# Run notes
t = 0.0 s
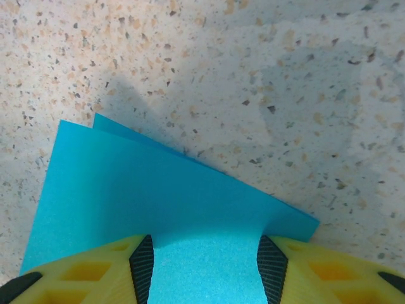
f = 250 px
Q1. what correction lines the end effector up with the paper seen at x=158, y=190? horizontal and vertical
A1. Just 0.7 in to the left and 0.7 in up.

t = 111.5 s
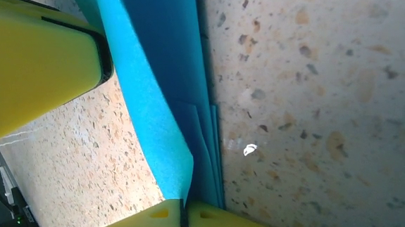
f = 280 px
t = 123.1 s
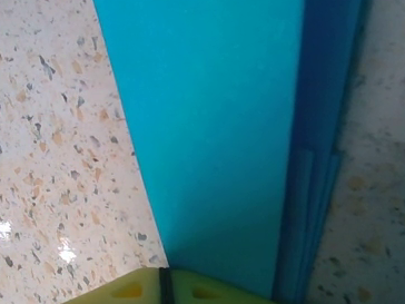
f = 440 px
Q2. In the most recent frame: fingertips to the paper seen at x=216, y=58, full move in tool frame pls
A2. To get to the paper seen at x=216, y=58: 0.3 in to the right, 2.0 in up and 0.2 in forward.

